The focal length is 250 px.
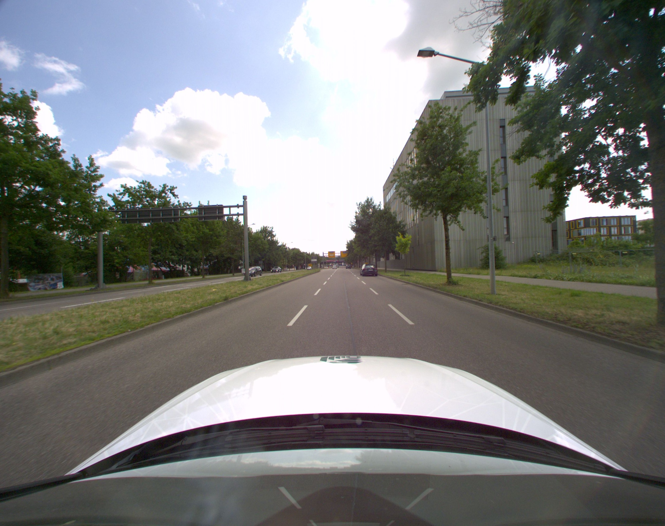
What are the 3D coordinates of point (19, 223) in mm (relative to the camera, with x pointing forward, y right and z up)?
(15950, -20378, 2424)

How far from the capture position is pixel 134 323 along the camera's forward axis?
565 centimetres

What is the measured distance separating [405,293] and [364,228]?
30.5 meters

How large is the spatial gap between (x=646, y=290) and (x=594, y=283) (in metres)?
2.89

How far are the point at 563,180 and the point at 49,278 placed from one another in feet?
136

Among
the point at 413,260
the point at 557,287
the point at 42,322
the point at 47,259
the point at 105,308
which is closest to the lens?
the point at 42,322

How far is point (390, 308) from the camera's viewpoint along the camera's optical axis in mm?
8217

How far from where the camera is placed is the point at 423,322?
20.2 ft

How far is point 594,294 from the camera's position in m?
9.03

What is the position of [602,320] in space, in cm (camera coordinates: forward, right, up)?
(529, 564, -123)

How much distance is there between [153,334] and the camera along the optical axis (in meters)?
5.46

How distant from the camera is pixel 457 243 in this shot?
33.9 m

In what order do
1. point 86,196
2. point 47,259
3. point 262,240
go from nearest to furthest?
point 86,196
point 47,259
point 262,240

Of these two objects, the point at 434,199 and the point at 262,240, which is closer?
the point at 434,199

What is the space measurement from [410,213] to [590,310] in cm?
4069

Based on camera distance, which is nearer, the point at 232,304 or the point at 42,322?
the point at 42,322

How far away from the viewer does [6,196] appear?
14.1 meters

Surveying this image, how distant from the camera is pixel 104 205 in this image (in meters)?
18.9

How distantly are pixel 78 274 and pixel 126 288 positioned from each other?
56.1 ft

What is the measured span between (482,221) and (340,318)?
34050 millimetres

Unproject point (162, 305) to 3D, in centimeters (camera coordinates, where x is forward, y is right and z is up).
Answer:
(828, -582, -145)

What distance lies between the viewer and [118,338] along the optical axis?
4844mm
